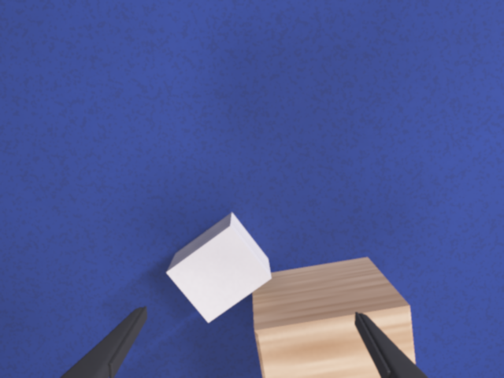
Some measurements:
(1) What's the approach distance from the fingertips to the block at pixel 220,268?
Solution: 73 mm
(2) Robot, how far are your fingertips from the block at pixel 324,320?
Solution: 58 mm
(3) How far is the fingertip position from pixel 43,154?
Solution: 151 mm
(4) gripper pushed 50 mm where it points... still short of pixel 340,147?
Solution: Yes
